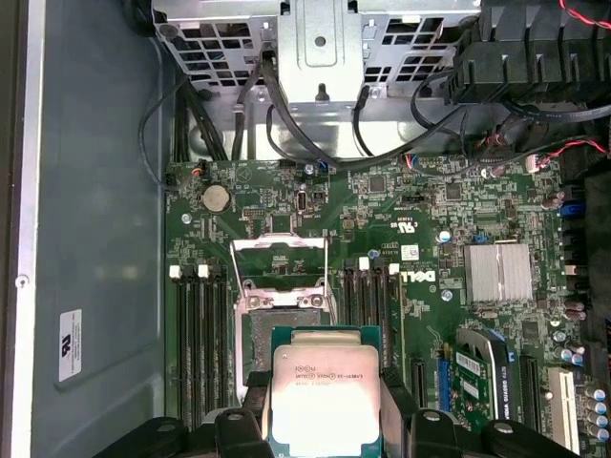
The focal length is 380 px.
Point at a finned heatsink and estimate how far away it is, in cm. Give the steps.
Position in the image: (498, 271)
Endpoints: (465, 275), (530, 270)
Size in pixels = sqrt((530 - 465)**2 + (275 - 270)**2) = 65 px
True size ~ 4.7 cm
Depth = focal length * true size / size in pixels = 380 * 4.7 / 65 = 27.5 cm
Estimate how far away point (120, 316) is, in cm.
22.1
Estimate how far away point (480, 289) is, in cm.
27.4
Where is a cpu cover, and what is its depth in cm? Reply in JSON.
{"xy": [280, 242], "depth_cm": 28.7}
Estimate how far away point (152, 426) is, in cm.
10.1
